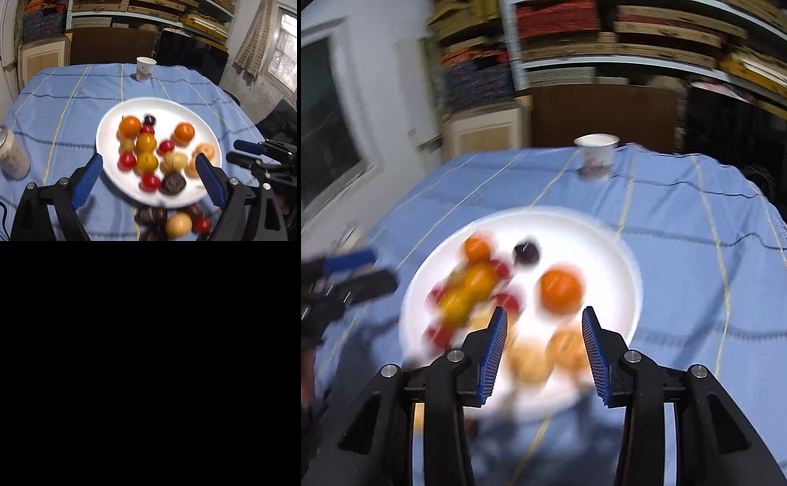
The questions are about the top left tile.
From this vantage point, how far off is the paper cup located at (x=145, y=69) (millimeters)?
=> ~436 mm
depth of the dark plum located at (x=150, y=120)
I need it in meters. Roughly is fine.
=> ~0.27 m
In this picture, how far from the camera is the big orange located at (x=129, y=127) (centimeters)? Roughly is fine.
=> ~23 cm
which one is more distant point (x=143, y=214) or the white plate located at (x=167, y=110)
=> the white plate located at (x=167, y=110)
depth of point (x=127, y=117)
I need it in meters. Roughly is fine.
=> ~0.24 m
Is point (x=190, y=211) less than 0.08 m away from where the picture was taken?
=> no
